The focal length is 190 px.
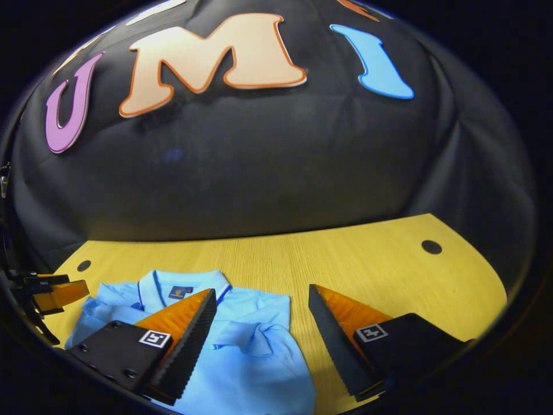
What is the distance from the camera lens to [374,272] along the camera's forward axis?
0.249 m

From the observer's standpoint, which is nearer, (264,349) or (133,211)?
(264,349)

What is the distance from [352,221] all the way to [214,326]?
0.366 m

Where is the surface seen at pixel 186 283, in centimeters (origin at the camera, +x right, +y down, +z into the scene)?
(-14.6, 14.3, 25.5)

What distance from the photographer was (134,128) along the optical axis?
23.3 centimetres

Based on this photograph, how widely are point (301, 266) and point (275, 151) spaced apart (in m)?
0.223

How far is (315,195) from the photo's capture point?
1.174 feet

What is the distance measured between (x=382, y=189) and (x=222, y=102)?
39.3 cm

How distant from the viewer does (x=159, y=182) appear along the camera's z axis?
295 millimetres

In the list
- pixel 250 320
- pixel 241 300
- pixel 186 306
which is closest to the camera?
pixel 186 306

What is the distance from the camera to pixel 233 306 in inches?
8.60

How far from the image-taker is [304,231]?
39.3cm

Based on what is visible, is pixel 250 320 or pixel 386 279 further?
pixel 386 279

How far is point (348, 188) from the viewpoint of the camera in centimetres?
36.4

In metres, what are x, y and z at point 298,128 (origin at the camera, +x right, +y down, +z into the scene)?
(0.040, -0.156, 0.294)

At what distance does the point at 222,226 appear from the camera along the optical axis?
1.178ft

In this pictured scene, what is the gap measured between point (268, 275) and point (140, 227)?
311 millimetres

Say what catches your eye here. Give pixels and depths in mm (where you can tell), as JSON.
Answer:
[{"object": "shirt", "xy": [249, 357]}, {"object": "collar", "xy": [180, 285], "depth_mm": 250}]
